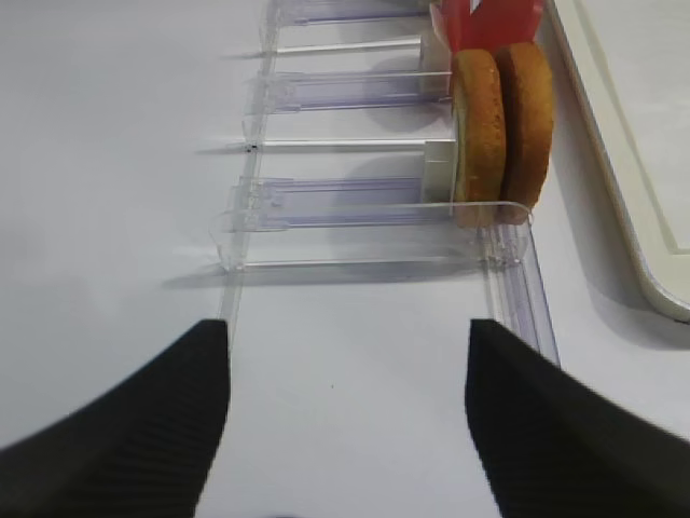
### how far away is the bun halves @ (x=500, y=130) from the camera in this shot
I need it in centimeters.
26 cm

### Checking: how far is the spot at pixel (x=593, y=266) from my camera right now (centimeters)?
31 cm

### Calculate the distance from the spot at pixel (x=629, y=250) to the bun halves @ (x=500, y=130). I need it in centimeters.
12 cm

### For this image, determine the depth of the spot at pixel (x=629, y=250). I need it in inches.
12 in

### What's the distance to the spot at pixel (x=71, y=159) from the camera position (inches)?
16 in

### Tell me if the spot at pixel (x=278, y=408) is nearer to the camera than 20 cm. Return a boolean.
false

